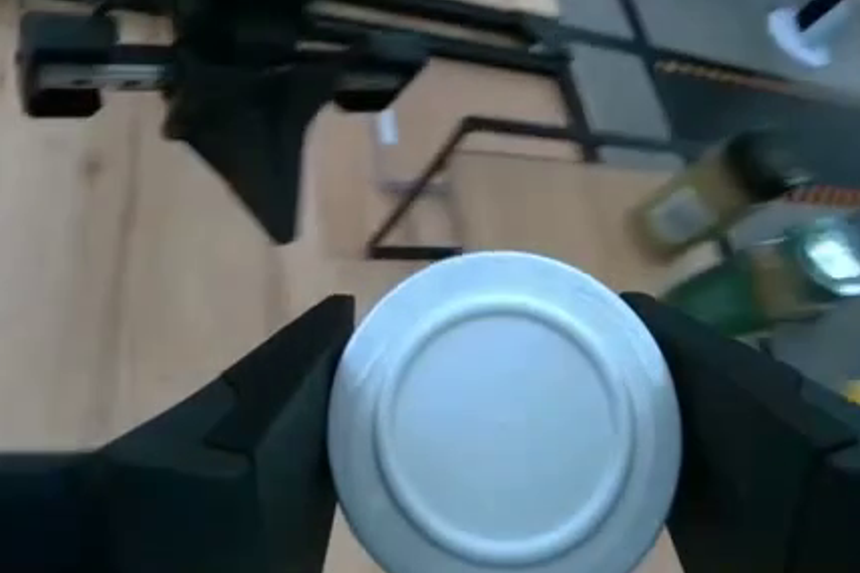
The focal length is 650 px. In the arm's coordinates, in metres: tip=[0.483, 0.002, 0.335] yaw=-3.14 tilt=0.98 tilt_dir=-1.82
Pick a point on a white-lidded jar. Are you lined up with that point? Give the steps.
White-lidded jar: pixel (501, 409)
Where the gripper would land if lowered vertically: (489, 324)
Error right in the image ≈ -0.009 m
Error up in the image ≈ -0.021 m
Image right, in the arm's axes = (cos(yaw), sin(yaw)) = (cos(-3.14), sin(-3.14)) = (-1.000, -0.002)
Image up, in the arm's axes = (-sin(yaw), cos(yaw)) = (0.002, -1.000)
Move = error right × image right + error up × image up = -0.009 × (-1.000, -0.002) + (-0.021) × (0.002, -1.000) = (0.009, 0.021) m
Target = tip + move = (0.483, 0.002) + (0.009, 0.021) = (0.492, 0.023) m
Distance to move = √(0.009² + 0.021²) = 0.023 m
Lined up (within 0.02 m)? 0.023 ≥ 0.02, so no
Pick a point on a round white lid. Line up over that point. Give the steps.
Round white lid: pixel (501, 338)
Where the gripper would land if lowered vertically: (489, 324)
Error right in the image ≈ -0.009 m
Error up in the image ≈ -0.013 m
Image right, in the arm's axes = (cos(yaw), sin(yaw)) = (cos(-3.14), sin(-3.14)) = (-1.000, -0.002)
Image up, in the arm's axes = (-sin(yaw), cos(yaw)) = (0.002, -1.000)
Move = error right × image right + error up × image up = -0.009 × (-1.000, -0.002) + (-0.013) × (0.002, -1.000) = (0.009, 0.013) m
Target = tip + move = (0.483, 0.002) + (0.009, 0.013) = (0.492, 0.015) m
Distance to move = √(0.009² + 0.013²) = 0.016 m
Already lined up (within 0.02 m)? 0.016 < 0.02, so yes
